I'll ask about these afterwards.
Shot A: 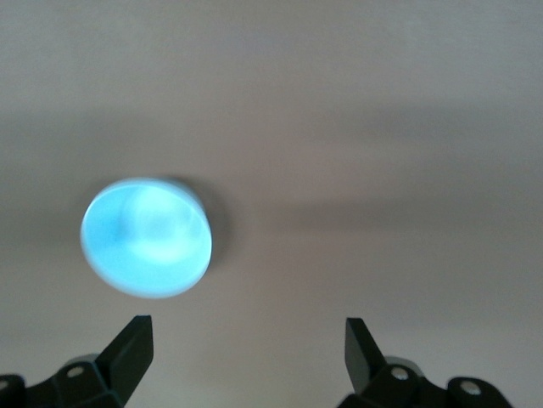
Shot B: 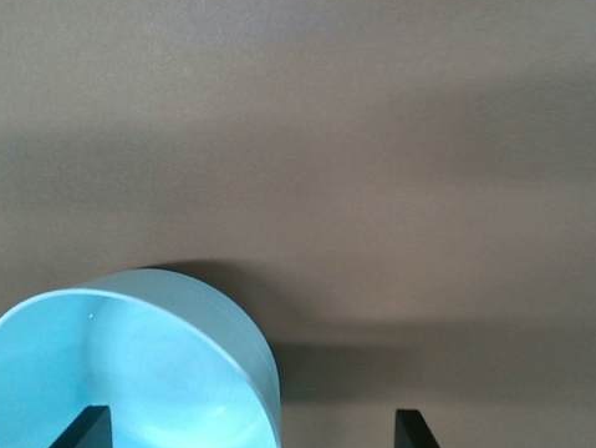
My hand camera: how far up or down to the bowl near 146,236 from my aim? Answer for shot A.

0.5 centimetres up.

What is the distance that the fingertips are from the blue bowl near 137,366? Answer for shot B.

7.9 centimetres.

